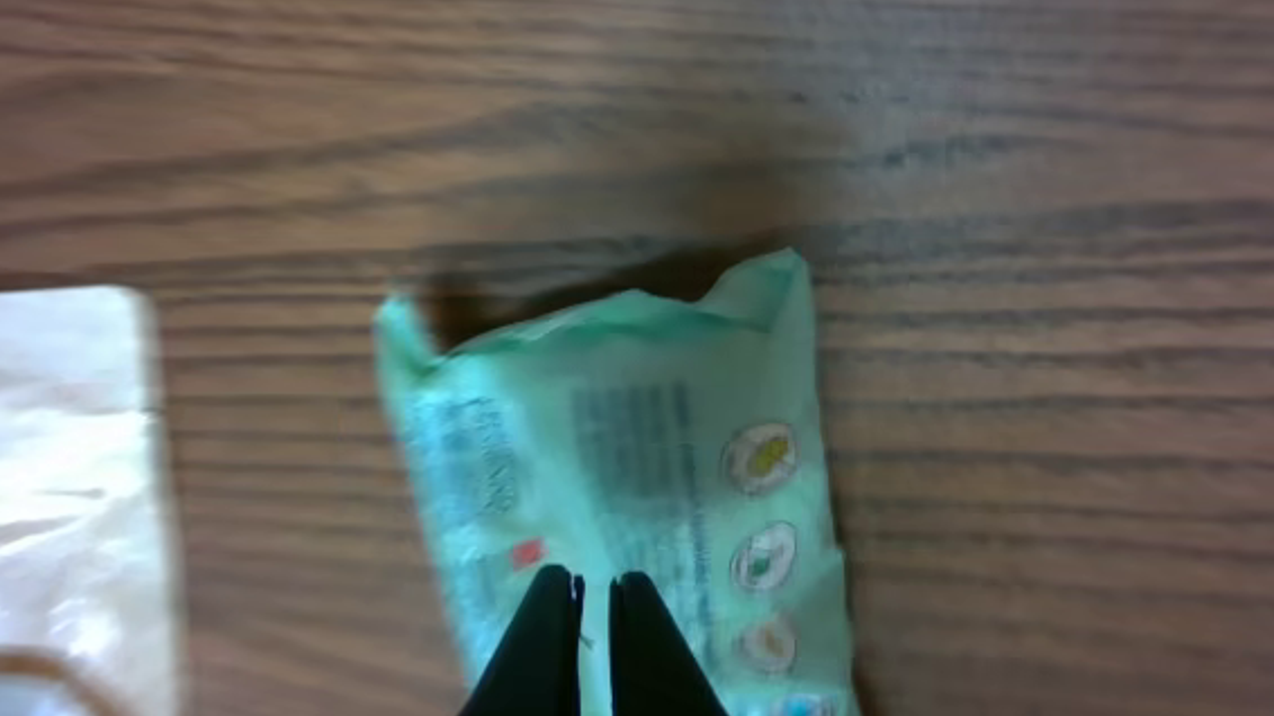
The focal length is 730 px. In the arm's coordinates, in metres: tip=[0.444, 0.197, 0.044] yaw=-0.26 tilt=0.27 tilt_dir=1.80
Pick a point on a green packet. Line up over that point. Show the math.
Green packet: pixel (608, 428)
Where the gripper would land: (641, 499)
Error right in the picture: about -0.005 m
Error up in the picture: about 0.012 m
Picture right, in the arm's axes = (cos(yaw), sin(yaw)) = (cos(-0.26), sin(-0.26)) = (0.966, -0.257)
Picture up, in the arm's axes = (-sin(yaw), cos(yaw)) = (0.257, 0.966)
Move = error right * picture right + error up * picture up = -0.005 * (0.966, -0.257) + 0.012 * (0.257, 0.966) = (-0.002, 0.013) m
Goal = tip + move = (0.444, 0.197) + (-0.002, 0.013) = (0.442, 0.210) m
Distance to move = sqrt((-0.002)^2 + 0.013^2) = 0.013 m
Lined up already (within 0.02 m)? 0.013 < 0.02, so yes
